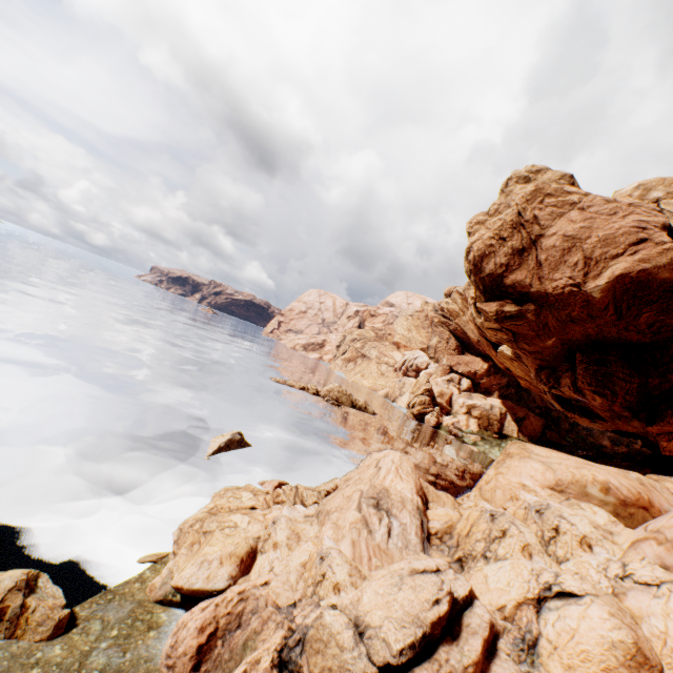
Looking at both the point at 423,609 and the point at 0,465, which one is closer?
the point at 423,609

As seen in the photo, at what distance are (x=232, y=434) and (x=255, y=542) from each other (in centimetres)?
1277

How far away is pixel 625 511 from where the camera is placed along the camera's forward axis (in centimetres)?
908

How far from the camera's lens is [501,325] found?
38.5 meters

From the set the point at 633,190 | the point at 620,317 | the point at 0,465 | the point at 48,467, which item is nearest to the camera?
the point at 0,465

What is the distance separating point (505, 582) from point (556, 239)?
34.2 metres

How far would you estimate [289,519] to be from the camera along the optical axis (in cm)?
988

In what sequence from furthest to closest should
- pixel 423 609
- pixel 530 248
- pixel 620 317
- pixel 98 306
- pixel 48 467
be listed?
pixel 98 306
pixel 530 248
pixel 620 317
pixel 48 467
pixel 423 609

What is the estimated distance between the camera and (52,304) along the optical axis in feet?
142

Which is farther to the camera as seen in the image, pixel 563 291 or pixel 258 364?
pixel 258 364

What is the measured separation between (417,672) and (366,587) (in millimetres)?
1622

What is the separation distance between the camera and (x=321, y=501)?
11.1 metres

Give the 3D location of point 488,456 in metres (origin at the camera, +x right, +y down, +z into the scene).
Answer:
(24.37, 19.31, 53.97)

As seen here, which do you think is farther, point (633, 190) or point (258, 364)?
point (258, 364)

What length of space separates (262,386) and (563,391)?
36.0 metres

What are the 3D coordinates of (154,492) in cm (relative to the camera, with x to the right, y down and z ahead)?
(-782, 670, 1443)

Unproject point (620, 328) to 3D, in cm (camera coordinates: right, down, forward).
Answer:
(2687, -74, 3178)

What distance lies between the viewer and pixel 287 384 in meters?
49.1

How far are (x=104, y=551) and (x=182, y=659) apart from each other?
5.43 meters

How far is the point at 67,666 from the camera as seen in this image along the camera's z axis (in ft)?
23.4

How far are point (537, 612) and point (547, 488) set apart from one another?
383 centimetres

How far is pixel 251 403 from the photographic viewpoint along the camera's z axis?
33.2 meters

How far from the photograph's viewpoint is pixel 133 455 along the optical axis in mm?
16547
